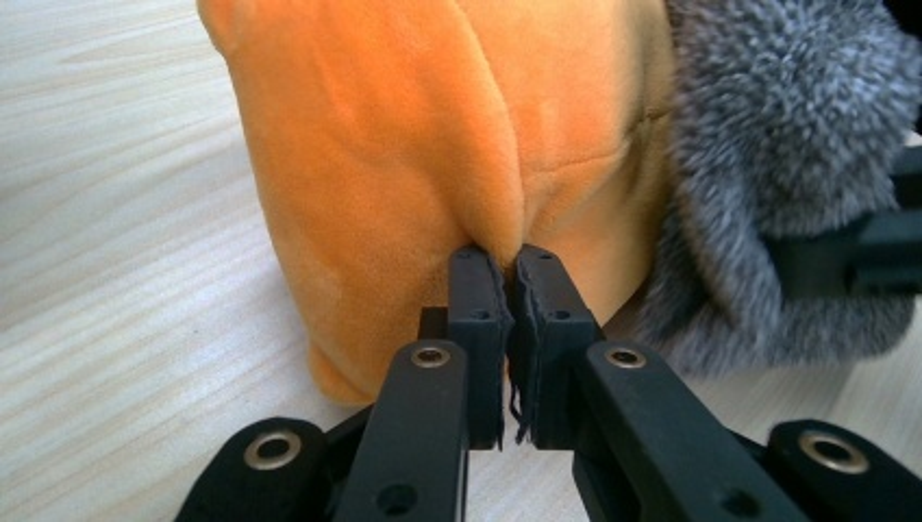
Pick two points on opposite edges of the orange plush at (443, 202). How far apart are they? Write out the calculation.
Actual size ≈ 9.9 cm
Endpoints: (262, 202), (664, 202)
Size in pixels = 664 - 262 = 402 px
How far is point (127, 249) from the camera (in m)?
0.15
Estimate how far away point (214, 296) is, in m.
0.15
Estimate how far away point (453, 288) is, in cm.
8.5
